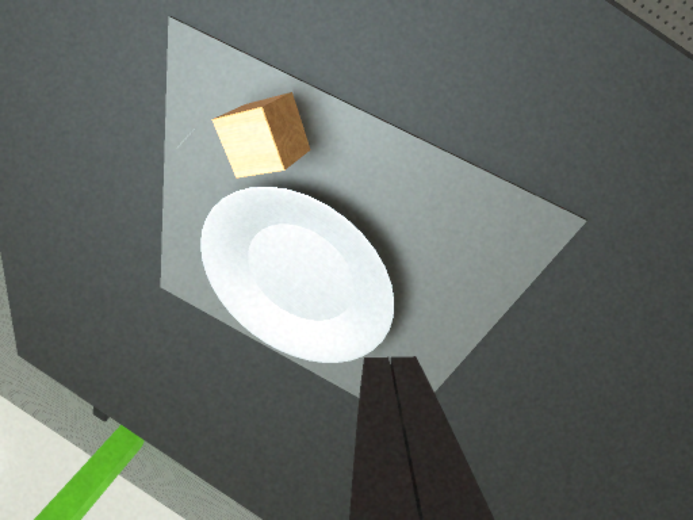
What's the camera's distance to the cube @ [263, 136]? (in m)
That's 0.260 meters.
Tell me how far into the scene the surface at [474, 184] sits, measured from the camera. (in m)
Depth: 0.270 meters.
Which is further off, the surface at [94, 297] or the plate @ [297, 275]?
The surface at [94, 297], it's more distant.
